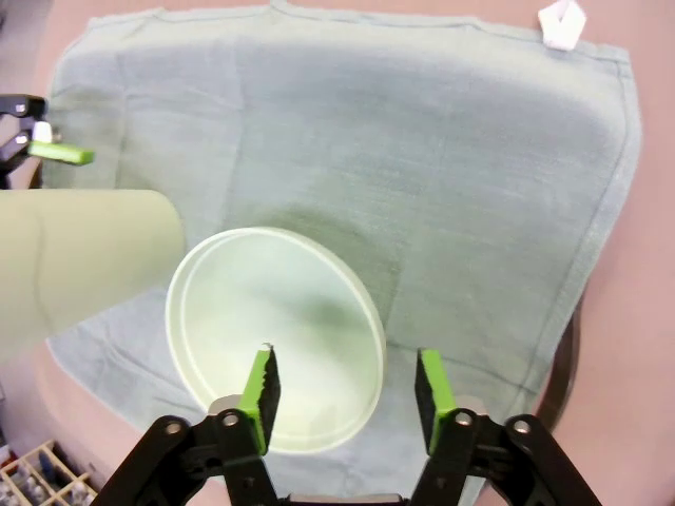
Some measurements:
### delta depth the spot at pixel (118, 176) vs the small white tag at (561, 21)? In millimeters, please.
109 millimeters

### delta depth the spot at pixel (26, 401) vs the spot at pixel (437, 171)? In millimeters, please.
2170 millimeters

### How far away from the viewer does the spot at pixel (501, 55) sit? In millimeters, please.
148 millimeters

